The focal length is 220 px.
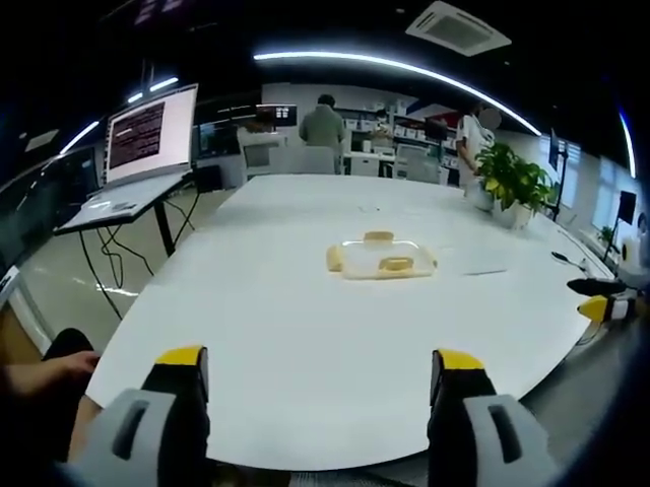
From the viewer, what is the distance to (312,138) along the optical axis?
239.6cm

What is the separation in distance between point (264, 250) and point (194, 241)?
0.614ft

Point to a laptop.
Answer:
(141, 147)

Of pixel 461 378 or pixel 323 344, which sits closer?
pixel 461 378

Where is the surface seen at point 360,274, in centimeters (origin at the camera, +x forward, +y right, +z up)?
(34.7, 6.2, -3.8)

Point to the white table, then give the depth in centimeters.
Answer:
(305, 325), 25.5 centimeters

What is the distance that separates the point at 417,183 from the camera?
1149 mm

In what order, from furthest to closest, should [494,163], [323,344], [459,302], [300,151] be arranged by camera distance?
[300,151] → [494,163] → [459,302] → [323,344]

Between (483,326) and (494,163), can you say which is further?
(494,163)

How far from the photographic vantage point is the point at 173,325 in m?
0.231

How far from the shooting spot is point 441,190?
41.12 inches

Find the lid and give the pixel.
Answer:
(380,258)

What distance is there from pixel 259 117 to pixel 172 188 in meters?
2.425

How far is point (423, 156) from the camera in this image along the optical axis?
8.284 ft

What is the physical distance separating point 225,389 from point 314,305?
0.525 feet

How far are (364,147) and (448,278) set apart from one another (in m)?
5.090

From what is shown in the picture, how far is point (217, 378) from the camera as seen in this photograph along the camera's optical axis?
0.585 feet

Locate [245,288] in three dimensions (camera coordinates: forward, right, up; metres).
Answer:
(0.310, -0.117, -0.057)

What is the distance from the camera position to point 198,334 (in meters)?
0.226

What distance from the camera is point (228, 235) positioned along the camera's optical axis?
0.467 metres
